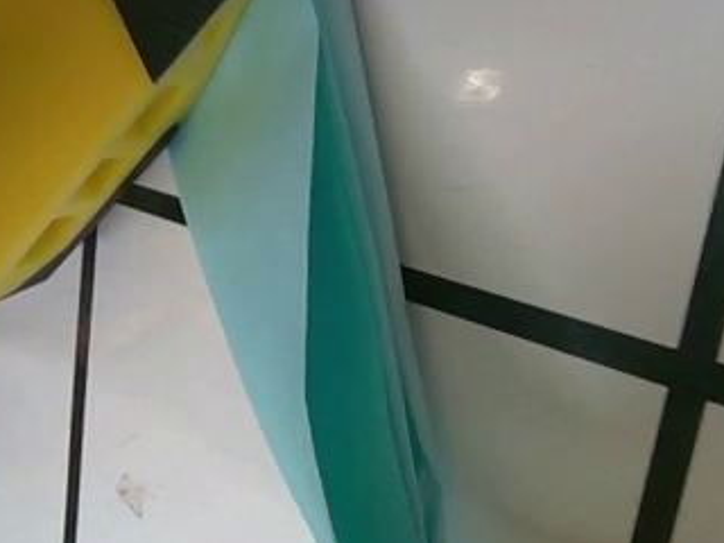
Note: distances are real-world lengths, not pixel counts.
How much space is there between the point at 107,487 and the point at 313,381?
5.9 centimetres

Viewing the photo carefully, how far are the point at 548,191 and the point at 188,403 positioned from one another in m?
0.068

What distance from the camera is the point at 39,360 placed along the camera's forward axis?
16.2cm

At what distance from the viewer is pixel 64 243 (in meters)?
0.128

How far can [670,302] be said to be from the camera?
8.9 cm

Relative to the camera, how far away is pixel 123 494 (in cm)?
15.0

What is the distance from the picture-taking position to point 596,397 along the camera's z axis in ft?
0.311

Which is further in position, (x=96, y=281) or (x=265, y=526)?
(x=96, y=281)

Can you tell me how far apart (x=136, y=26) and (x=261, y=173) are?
0.024 m

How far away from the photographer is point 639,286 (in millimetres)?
91

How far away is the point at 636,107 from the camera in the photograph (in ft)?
0.293

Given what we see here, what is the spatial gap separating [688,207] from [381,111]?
0.127ft

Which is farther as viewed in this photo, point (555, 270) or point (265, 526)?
point (265, 526)

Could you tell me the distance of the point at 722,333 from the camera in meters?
0.086

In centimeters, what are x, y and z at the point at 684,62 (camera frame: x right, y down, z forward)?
(3.1, -2.0, 8.6)

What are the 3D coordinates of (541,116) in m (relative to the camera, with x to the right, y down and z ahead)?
(0.019, -0.016, 0.096)

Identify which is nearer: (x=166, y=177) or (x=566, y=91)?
(x=566, y=91)
